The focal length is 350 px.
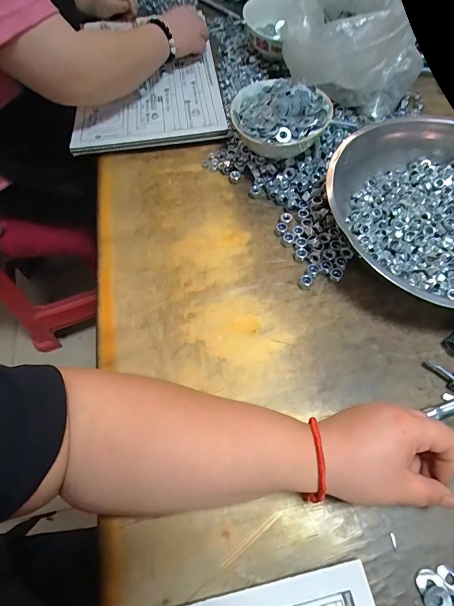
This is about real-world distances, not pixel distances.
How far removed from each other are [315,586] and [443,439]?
0.15m

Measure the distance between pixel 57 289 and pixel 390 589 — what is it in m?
1.19

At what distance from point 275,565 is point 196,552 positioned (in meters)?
0.07

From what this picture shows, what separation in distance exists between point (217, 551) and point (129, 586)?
7.6 centimetres

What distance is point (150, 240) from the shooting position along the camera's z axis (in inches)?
18.05

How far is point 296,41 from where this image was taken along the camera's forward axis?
501 millimetres

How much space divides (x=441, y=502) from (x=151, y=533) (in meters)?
0.24

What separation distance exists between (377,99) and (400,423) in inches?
19.34

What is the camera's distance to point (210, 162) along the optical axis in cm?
51.9

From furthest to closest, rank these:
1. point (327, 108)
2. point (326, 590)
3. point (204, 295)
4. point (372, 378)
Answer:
point (327, 108), point (204, 295), point (372, 378), point (326, 590)

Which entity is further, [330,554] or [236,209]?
[236,209]

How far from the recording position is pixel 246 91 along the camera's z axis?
49.4 centimetres

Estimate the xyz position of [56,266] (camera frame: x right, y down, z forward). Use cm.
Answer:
(-55.2, -11.8, 112.7)

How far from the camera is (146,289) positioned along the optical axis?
1.368ft

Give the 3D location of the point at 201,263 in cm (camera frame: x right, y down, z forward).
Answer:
(-3.3, -5.0, 44.1)

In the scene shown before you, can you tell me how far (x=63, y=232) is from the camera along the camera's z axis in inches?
33.00

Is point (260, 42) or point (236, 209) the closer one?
point (236, 209)

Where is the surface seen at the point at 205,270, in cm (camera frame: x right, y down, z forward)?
(-2.7, -4.1, 43.6)

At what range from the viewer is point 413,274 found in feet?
1.24

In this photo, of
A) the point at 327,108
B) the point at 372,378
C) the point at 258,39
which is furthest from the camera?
the point at 258,39

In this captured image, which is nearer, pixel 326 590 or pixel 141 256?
pixel 326 590

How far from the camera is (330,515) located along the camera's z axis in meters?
0.31

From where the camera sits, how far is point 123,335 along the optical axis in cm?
38.8
